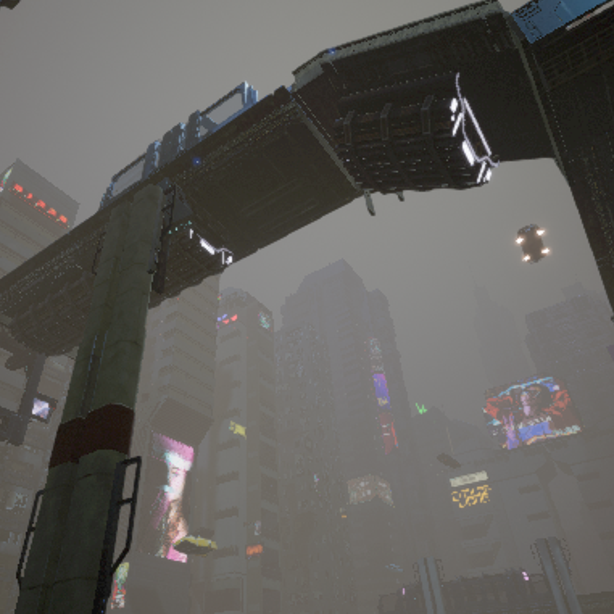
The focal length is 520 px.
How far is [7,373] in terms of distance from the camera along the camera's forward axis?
163 ft

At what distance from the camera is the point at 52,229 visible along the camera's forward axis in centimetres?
6135

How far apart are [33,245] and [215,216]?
1870 inches

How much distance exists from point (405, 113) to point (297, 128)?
4.20 meters

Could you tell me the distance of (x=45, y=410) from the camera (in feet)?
96.1

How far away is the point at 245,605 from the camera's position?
80.8 m

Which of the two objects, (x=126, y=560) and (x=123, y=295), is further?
(x=126, y=560)

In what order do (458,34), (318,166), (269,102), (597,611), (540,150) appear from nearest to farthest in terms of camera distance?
(458,34) < (540,150) < (269,102) < (318,166) < (597,611)

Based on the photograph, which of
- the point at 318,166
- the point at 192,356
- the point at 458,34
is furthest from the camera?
the point at 192,356

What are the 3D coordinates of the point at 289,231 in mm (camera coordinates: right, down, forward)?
(-846, -3258, 21645)

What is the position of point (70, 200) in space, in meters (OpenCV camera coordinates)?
(-31.63, -14.28, 65.80)

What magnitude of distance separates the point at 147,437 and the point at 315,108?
183 ft

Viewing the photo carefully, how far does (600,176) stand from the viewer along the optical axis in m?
16.9

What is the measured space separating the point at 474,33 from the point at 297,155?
23.3 ft

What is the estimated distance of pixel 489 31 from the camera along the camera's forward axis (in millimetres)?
13586

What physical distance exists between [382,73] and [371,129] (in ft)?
5.51

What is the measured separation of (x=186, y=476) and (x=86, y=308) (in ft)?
173

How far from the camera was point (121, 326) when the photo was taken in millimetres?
13289

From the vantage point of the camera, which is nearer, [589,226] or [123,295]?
[123,295]

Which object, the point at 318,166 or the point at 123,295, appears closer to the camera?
the point at 123,295

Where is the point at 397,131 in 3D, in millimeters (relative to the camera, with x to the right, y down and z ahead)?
(2583, -5222, 15276)

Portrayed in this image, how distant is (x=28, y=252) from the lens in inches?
2243

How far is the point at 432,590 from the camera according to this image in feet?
211
